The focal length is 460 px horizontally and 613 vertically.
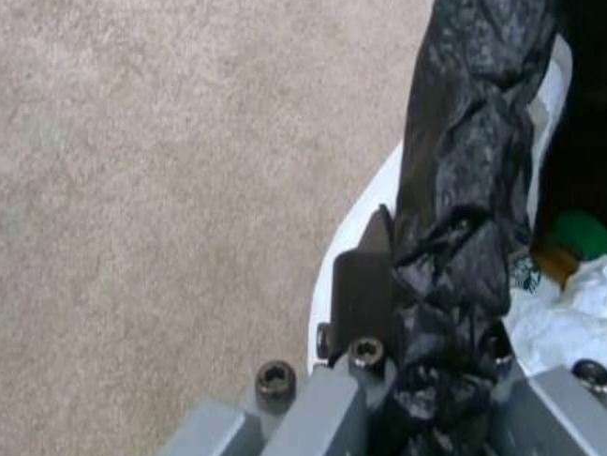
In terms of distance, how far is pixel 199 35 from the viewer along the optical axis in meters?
0.57

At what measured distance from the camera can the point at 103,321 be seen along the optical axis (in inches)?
16.23

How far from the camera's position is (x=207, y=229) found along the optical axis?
0.47 meters

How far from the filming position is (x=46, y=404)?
14.94 inches

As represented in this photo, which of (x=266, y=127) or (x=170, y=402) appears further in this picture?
(x=266, y=127)

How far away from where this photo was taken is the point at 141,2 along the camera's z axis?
0.57m

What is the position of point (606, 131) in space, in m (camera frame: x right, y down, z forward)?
(0.139, -0.033, 0.195)

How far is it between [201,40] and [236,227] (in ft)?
0.64

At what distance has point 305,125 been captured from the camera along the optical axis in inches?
21.79

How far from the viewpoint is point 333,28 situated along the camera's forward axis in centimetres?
63.5

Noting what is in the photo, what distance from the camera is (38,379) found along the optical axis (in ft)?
1.27

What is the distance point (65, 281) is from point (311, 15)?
394 mm

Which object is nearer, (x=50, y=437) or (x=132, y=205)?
(x=50, y=437)

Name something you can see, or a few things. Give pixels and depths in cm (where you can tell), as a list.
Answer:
- green cap [584, 235]: 21.5 cm
- trash bin [375, 187]

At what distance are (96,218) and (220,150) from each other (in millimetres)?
131

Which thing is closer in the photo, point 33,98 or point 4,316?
point 4,316

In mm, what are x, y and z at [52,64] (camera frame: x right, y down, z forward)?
(-257, -127, 508)

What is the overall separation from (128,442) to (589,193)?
0.35 metres
